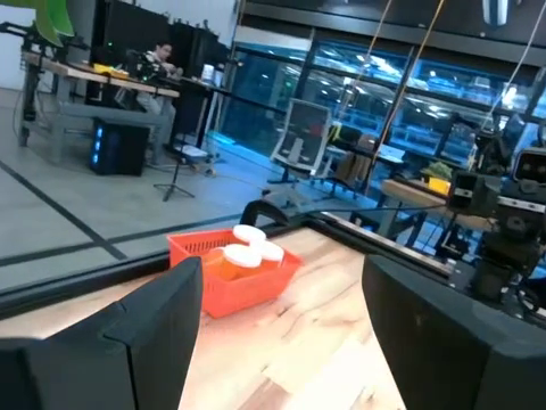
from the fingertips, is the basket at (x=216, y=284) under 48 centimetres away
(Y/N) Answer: Y
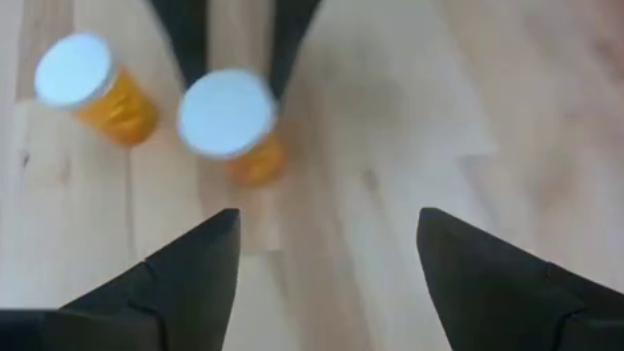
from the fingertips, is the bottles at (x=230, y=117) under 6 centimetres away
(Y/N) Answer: N
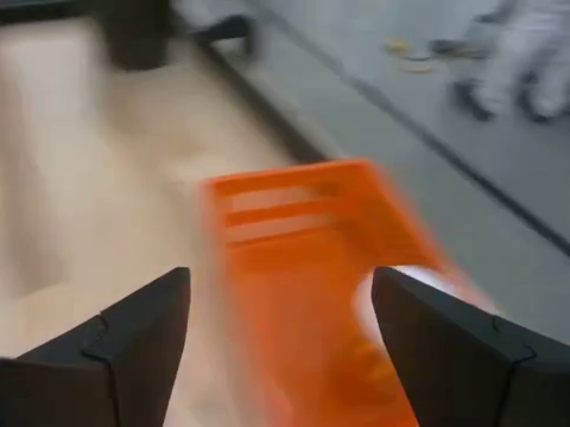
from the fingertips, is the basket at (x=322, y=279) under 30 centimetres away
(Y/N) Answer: Y
